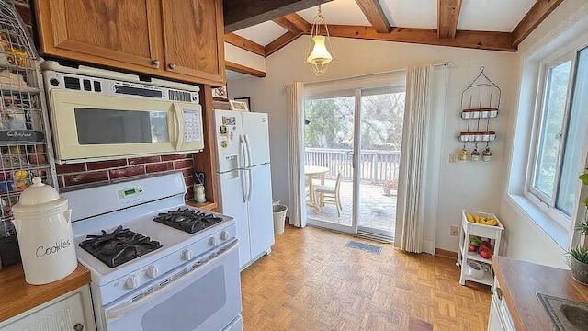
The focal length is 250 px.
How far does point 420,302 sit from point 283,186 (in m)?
2.28

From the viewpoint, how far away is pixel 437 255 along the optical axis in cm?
280

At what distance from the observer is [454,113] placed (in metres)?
2.53

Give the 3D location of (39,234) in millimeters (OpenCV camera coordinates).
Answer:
(-971, 264, 937)

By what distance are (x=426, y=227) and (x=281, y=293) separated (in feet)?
5.87

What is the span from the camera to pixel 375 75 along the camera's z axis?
2863mm

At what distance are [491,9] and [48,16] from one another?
283cm

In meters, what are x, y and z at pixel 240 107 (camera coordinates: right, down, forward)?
(-0.58, -0.62, 2.63)

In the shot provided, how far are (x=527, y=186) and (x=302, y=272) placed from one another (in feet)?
7.24

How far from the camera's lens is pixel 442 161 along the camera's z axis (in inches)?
104

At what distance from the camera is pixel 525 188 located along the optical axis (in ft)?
7.16

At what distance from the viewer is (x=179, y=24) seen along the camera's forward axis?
157cm

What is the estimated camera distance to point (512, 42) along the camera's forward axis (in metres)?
2.20

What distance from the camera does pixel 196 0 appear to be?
166 centimetres

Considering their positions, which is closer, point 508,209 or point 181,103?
point 181,103

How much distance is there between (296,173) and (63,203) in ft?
8.79

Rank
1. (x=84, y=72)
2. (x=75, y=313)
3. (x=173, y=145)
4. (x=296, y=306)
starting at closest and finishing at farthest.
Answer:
(x=75, y=313) < (x=84, y=72) < (x=173, y=145) < (x=296, y=306)

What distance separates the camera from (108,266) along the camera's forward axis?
1.05 meters

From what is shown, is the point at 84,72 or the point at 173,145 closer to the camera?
the point at 84,72

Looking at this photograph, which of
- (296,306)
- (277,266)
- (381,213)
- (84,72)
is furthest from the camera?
(381,213)

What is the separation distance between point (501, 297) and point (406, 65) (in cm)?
232

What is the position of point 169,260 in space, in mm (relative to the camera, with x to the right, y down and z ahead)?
(-603, 460, 1190)

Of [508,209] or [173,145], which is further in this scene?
[508,209]
